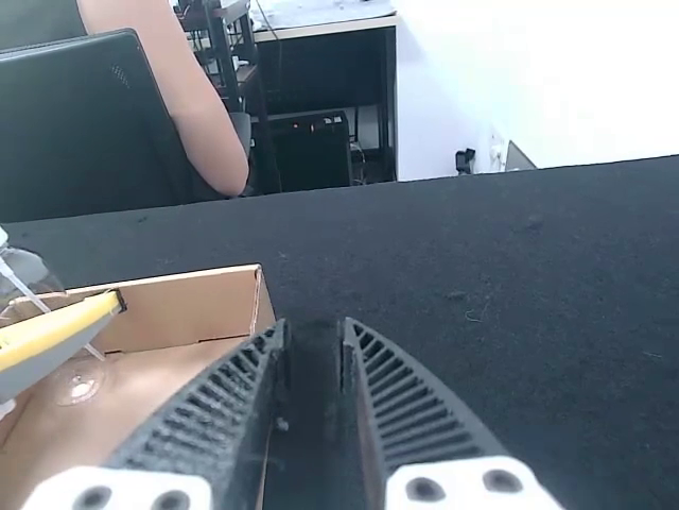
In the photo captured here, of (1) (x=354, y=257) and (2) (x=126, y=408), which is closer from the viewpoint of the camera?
(2) (x=126, y=408)

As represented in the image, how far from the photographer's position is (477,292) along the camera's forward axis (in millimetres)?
290

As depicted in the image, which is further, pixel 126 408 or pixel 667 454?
pixel 126 408

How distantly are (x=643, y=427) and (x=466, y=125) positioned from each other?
1197mm

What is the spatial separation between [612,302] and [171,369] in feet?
0.816

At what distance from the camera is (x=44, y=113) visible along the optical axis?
0.528 metres

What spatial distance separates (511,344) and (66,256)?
0.346 m

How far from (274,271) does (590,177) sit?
0.245 metres

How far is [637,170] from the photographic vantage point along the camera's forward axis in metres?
0.358

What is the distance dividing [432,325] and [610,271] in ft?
0.367

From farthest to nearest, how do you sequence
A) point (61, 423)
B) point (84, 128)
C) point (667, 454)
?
point (84, 128), point (61, 423), point (667, 454)

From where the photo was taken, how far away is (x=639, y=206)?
326mm

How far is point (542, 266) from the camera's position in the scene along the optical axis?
0.978 ft

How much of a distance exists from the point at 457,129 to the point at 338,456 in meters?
1.226

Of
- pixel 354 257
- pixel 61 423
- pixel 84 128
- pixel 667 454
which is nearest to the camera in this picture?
pixel 667 454

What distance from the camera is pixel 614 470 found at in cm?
20.0

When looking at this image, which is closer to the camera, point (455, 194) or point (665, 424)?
point (665, 424)

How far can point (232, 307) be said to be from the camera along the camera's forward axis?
262mm

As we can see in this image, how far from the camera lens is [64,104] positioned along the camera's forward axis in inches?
20.70

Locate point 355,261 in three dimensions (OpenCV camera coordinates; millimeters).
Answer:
(17, 8, 331)

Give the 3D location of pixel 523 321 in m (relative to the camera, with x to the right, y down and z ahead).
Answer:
(0.106, 0.039, 0.267)

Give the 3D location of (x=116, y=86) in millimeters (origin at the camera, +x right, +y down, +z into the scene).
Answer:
(-233, -178, 525)

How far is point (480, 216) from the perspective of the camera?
1.140 feet
